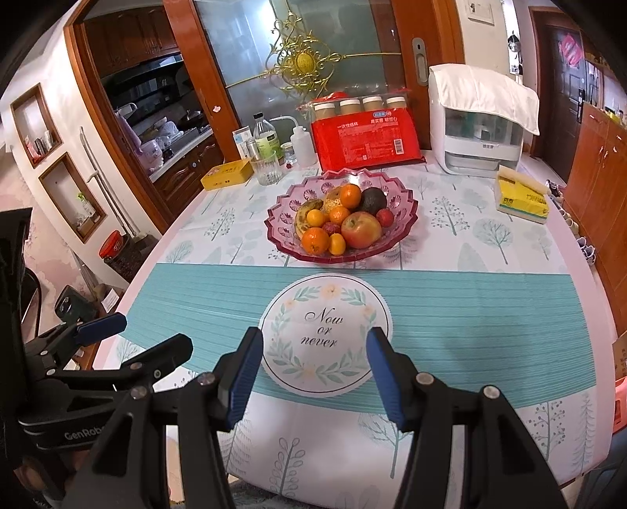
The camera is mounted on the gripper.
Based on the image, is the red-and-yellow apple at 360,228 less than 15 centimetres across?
yes

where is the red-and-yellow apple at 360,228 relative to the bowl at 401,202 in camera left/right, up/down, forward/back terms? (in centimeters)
left by 9.0 centimetres; down by 6.0 centimetres; back by 3.6 centimetres

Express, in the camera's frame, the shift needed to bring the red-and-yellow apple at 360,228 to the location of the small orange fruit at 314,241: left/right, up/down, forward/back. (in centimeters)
left by 7.5 centimetres; down by 2.1 centimetres; back by 0.1 centimetres

